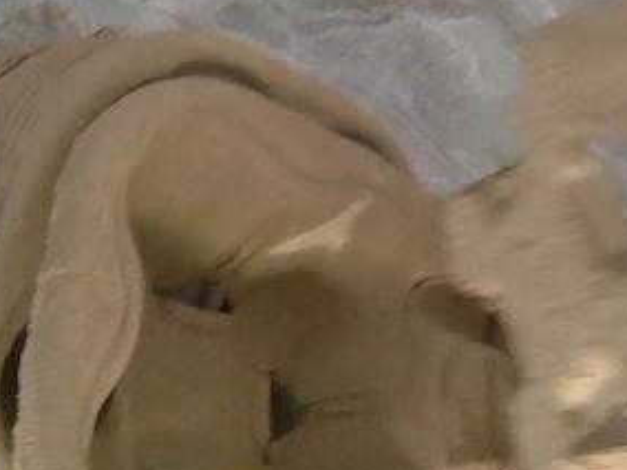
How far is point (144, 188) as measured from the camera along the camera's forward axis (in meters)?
0.169

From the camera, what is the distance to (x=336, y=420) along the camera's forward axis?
20.0 cm

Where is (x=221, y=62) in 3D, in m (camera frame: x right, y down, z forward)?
(-0.019, -0.036, 0.180)

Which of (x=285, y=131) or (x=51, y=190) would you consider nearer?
(x=51, y=190)

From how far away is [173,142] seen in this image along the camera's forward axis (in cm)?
16.7

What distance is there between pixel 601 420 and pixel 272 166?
0.086 meters

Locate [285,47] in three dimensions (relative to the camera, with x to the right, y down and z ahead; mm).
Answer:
(-11, -74, 341)

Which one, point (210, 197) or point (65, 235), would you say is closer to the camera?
point (65, 235)

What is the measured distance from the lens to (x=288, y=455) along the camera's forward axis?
0.202 metres

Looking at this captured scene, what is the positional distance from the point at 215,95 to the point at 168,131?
0.014m

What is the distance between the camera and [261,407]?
0.205 meters

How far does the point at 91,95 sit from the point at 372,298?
82 mm

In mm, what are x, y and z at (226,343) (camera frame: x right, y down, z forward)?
(-20, 24, 204)

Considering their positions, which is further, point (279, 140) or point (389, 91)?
point (389, 91)

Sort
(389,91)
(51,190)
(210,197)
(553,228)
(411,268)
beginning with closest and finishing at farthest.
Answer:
(553,228) → (51,190) → (210,197) → (411,268) → (389,91)

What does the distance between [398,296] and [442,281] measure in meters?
0.012

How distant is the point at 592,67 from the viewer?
121mm

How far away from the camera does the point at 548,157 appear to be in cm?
12.6

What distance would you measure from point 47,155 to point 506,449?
4.67 inches

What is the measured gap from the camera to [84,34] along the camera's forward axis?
0.296m

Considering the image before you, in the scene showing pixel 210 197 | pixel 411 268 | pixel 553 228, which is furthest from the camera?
pixel 411 268

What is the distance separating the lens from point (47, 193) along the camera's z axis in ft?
0.512

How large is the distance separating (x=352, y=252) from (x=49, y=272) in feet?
0.272
